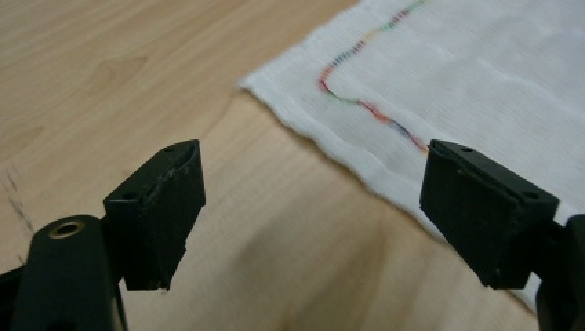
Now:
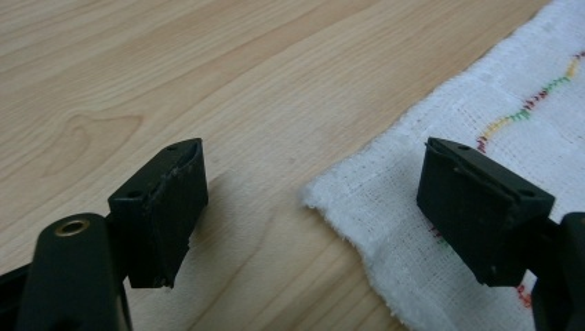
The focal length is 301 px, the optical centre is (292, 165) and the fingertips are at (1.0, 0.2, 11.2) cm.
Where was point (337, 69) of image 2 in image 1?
[273, 16]
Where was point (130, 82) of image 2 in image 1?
[136, 38]
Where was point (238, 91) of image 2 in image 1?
[208, 35]
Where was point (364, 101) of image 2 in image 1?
[290, 31]
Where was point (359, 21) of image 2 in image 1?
out of view
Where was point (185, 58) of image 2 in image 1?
[172, 21]
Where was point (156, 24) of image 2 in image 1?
[150, 3]
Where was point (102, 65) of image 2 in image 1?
[117, 31]
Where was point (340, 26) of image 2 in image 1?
out of view
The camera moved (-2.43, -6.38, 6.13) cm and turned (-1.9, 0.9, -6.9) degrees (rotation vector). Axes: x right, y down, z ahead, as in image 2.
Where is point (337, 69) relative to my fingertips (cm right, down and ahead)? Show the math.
Same point in image 1: (273, 16)
Lens distortion: small
Without the rotation = (273, 16) rotated by (1.9, -0.9, 6.9) degrees = (287, 2)
Shift in y = 2 − 69 = -67 px
Pixels from centre = 2 − 165 = -163 px
Depth = (focal length × move down − pixels from centre × move ahead) ÷ shift = (301 × (-6.38) − (-163) × 6.13) ÷ (-67) = (-1920.38 − (-999.19)) ÷ (-67) = -921.19 ÷ (-67) = 13.7 cm
Right of the camera = (x − centre x) × depth ÷ focal length = (337 − 292) × 13.7 ÷ 301 = 2.0 cm
Down from the camera = (y − centre y) × depth ÷ focal length = (69 − 165) × 13.7 ÷ 301 = -4.4 cm
Offset = (right, down, depth) − fingertips = (2.0, -4.4, 13.7) − (1.0, 0.2, 11.2) = (1.0, -4.6, 2.5) cm
Between the fingers? no
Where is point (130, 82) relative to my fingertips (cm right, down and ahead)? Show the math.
Same point in image 1: (136, 38)
Lens distortion: small
Without the rotation = (136, 38) rotated by (1.9, -0.9, 6.9) degrees = (145, 6)
Shift in y = 6 − 82 = -76 px
Pixels from centre = 6 − 165 = -159 px
Depth = (focal length × move down − pixels from centre × move ahead) ÷ shift = (301 × (-6.38) − (-159) × 6.13) ÷ (-76) = (-1920.38 − (-974.67)) ÷ (-76) = -945.71 ÷ (-76) = 12.4 cm
Right of the camera = (x − centre x) × depth ÷ focal length = (130 − 292) × 12.4 ÷ 301 = -6.7 cm
Down from the camera = (y − centre y) × depth ÷ focal length = (82 − 165) × 12.4 ÷ 301 = -3.4 cm
Offset = (right, down, depth) − fingertips = (-6.7, -3.4, 12.4) − (1.0, 0.2, 11.2) = (-7.7, -3.6, 1.2) cm
Between the fingers? no
